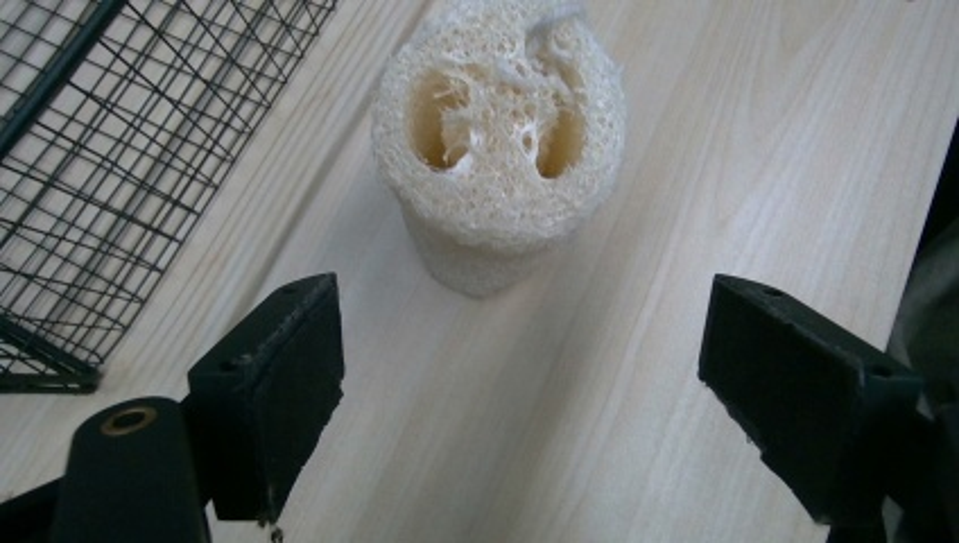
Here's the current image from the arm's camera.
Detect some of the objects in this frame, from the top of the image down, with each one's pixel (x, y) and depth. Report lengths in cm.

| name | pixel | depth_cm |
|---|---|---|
| black wire basket | [123, 121] | 20.8 |
| beige loofah sponge | [498, 127] | 11.5 |

